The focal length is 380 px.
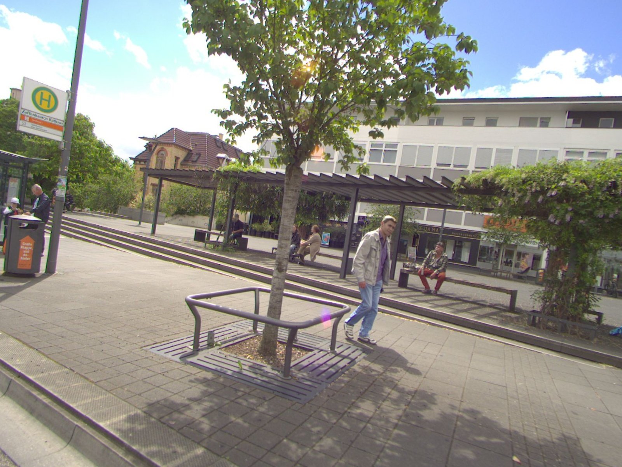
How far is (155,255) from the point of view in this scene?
12.2 meters

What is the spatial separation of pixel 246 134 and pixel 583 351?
18.9 feet

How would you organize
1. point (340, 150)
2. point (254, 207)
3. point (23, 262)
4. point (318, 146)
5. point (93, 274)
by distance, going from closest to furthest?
point (318, 146)
point (340, 150)
point (23, 262)
point (93, 274)
point (254, 207)

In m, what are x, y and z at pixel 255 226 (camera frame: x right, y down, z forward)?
(-4.90, -0.57, 33.77)

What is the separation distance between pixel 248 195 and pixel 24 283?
10.0m

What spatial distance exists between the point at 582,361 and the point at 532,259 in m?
26.7

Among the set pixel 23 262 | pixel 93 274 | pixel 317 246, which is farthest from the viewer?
pixel 317 246

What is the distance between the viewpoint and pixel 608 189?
6.61 m

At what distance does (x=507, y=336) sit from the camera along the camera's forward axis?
640cm

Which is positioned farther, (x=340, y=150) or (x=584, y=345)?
(x=584, y=345)

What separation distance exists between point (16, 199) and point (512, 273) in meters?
31.1

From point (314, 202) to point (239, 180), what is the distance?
2854 mm

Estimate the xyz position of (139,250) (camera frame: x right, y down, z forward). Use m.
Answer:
(-5.79, 0.54, 12.90)

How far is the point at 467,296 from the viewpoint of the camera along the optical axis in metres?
11.2

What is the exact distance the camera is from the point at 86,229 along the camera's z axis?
16527 mm

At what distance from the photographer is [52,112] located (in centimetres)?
710

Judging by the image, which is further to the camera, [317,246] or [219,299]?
[317,246]

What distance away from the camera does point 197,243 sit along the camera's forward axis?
50.5 feet

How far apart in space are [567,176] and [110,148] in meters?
26.5

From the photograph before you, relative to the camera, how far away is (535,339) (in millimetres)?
6139

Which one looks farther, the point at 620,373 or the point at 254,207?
the point at 254,207

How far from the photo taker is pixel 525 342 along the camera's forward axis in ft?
20.5

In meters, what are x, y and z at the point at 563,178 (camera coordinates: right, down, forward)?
(4.53, -0.94, 6.96)
